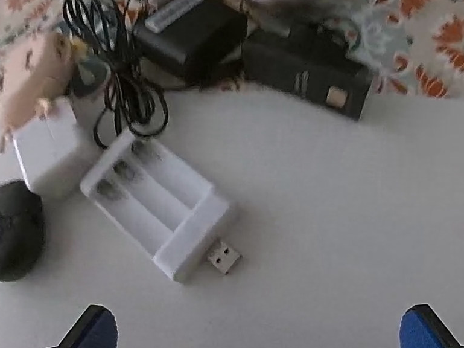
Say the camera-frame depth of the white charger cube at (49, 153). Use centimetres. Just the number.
17.1
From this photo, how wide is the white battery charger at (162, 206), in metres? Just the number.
0.047
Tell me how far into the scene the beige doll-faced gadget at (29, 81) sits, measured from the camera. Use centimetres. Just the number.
17.4
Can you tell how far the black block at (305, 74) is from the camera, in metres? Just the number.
0.175
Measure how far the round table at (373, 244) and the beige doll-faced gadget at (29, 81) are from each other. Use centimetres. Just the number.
20.6
